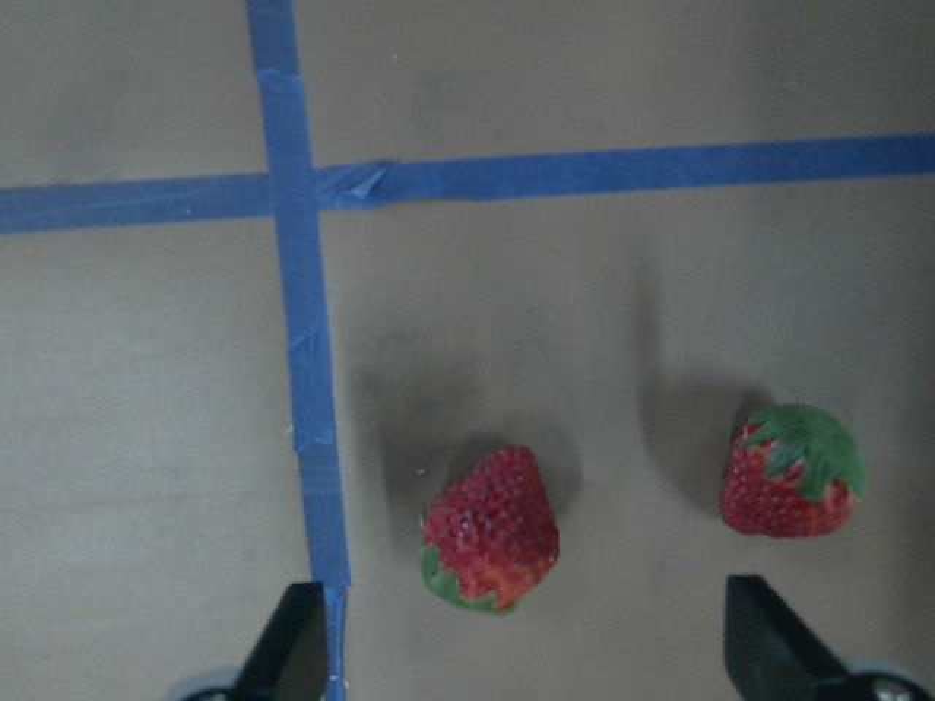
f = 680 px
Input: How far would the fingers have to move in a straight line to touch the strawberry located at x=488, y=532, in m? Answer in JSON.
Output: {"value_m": 0.02}
